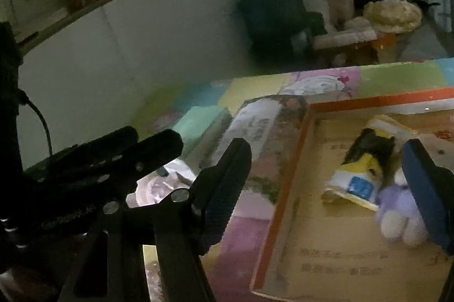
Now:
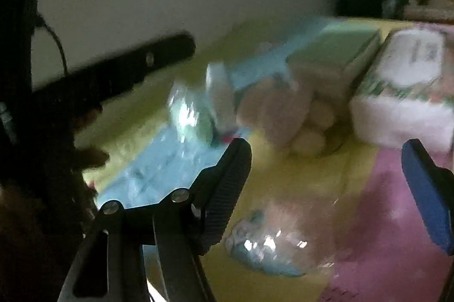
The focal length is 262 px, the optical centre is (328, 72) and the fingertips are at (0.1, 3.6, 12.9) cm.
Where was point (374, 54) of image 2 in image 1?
[218, 135]
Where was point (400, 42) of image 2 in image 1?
[238, 123]
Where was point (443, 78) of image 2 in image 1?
[259, 161]
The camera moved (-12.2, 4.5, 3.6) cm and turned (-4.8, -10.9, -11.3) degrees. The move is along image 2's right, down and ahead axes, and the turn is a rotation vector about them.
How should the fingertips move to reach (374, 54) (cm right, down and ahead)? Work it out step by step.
Same point in image 1: (218, 135)
Lens distortion: too large to triangulate
Depth by eye ≈ 25.8 cm
Right of the camera = (x - centre x) · depth / focal length = (374 - 328) · 25.8 / 262 = 4.5 cm
Down from the camera = (y - centre y) · depth / focal length = (54 - 72) · 25.8 / 262 = -1.8 cm
From the fingertips = (right, down, depth) - fingertips = (4.5, -1.8, 25.8) - (0.1, 3.6, 12.9) = (4.4, -5.4, 12.9) cm
Would the fingertips close on that exact spot? no
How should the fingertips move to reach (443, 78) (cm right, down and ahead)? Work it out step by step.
Same point in image 1: (259, 161)
Lens distortion: too large to triangulate
Depth by eye ≈ 19.6 cm
Right of the camera ≈ 9.2 cm
Down from the camera ≈ 0.5 cm
From the fingertips = (right, down, depth) - fingertips = (9.2, 0.5, 19.6) - (0.1, 3.6, 12.9) = (9.1, -3.1, 6.7) cm
Would the fingertips close on that exact spot? no
